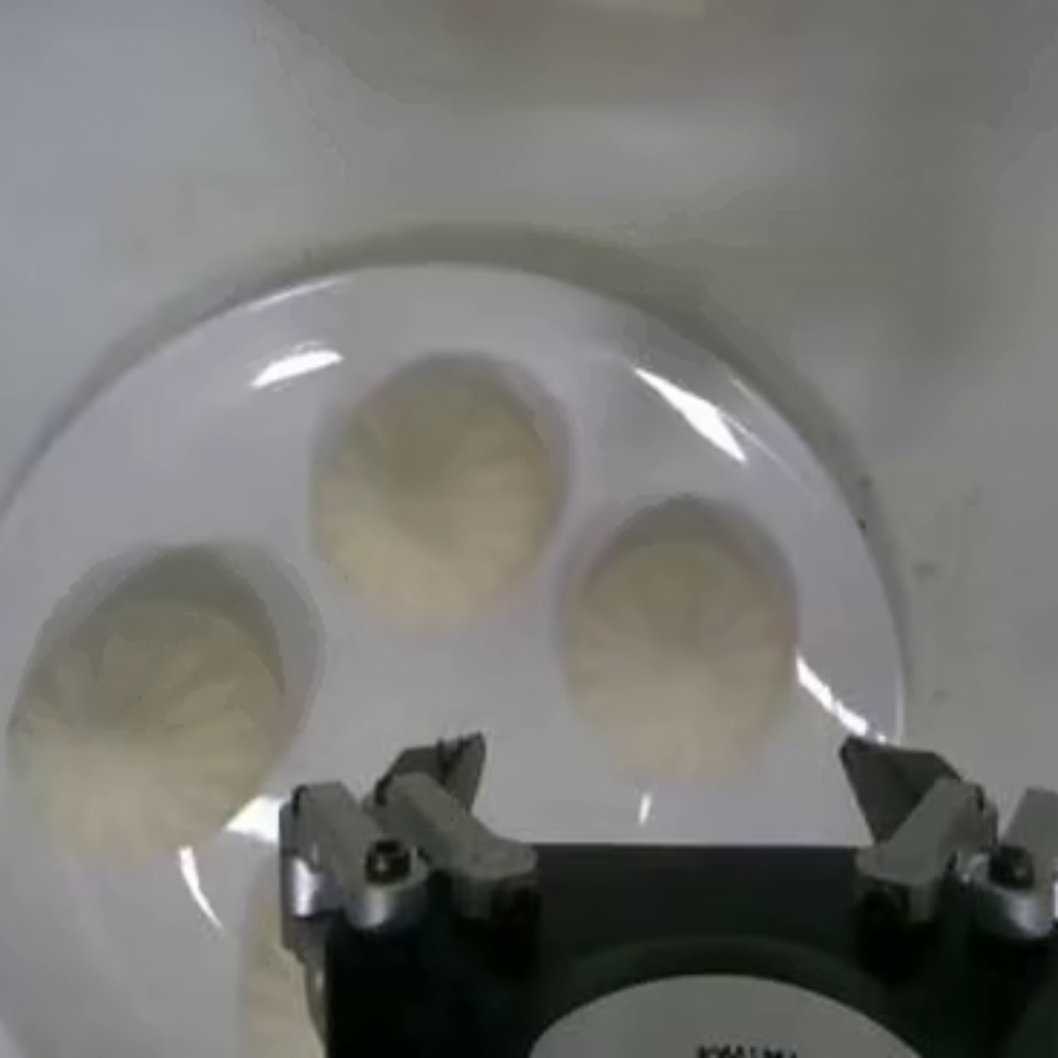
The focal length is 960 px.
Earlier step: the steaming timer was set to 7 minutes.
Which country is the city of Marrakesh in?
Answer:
Morocco
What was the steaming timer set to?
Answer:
The steaming timer was set to 7 minutes.
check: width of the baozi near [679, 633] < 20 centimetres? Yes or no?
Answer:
yes
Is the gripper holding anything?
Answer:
No, it's empty
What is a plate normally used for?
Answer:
Serving food
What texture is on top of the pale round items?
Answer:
Radiating folds or pleats
